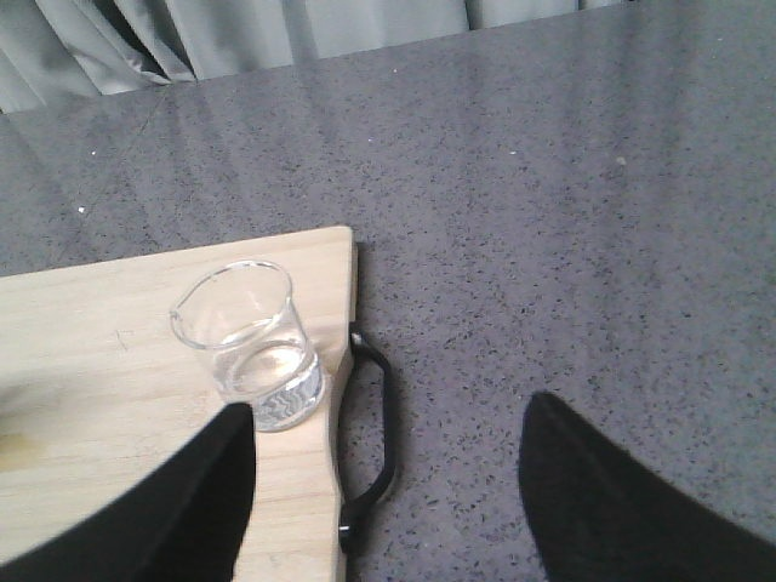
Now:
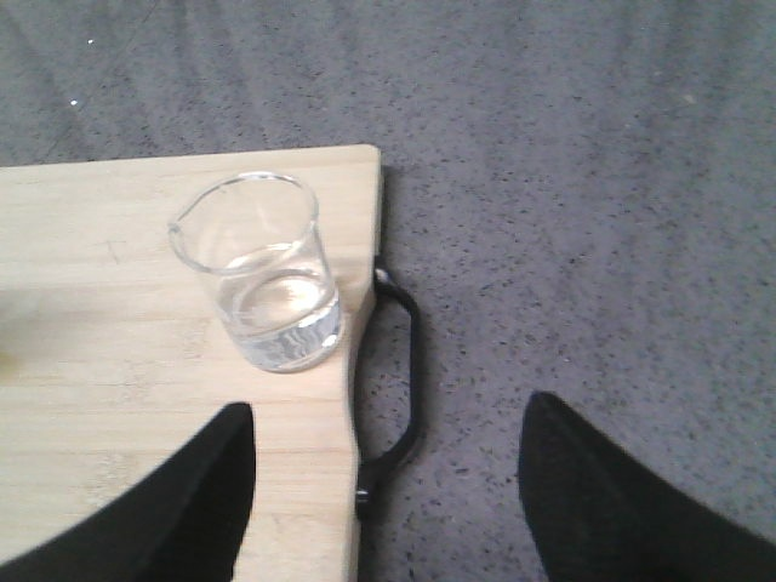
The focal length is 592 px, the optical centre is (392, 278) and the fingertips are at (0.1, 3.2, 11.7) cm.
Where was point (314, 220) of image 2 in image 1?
[290, 296]
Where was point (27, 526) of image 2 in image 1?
out of view
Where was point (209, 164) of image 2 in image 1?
[203, 255]
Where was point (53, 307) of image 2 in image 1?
[71, 394]
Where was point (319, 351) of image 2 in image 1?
[303, 409]
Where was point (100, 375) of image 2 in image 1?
[114, 450]
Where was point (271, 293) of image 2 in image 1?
[260, 363]
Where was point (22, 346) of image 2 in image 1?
[45, 431]
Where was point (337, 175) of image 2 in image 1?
[316, 254]
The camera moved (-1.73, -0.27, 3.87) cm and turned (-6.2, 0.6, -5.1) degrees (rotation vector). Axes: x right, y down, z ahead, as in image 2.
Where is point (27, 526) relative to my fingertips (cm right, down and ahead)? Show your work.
Match in image 1: out of view, so can't triangulate
Estimated depth ≈ 19.6 cm
Right of the camera = (x − centre x) × depth / focal length = (27 − 392) × 19.6 / 592 = -12.1 cm
Down from the camera = (y − centre y) × depth / focal length = (526 − 278) × 19.6 / 592 = 8.2 cm
From the fingertips = (right, down, depth) − fingertips = (-12.1, 8.2, 19.6) − (0.1, 3.2, 11.7) = (-12.2, 5.0, 7.9) cm
Between the fingers? no
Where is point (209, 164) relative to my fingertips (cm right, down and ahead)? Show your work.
Match in image 1: (203, 255)
Lens distortion: small
With the camera's turn undone = (203, 255) rotated by (6.2, -0.6, 5.1) degrees = (200, 173)
Disparity in x = 200 − 209 = -9 px, too small to triangulate
Estimated depth ≈ 32.3 cm
Right of the camera = (x − centre x) × depth / focal length = (209 − 392) × 32.3 / 592 = -10.0 cm
Down from the camera = (y − centre y) × depth / focal length = (164 − 278) × 32.3 / 592 = -6.2 cm
From the fingertips = (right, down, depth) − fingertips = (-10.0, -6.2, 32.3) − (0.1, 3.2, 11.7) = (-10.1, -9.4, 20.6) cm
Between the fingers? no
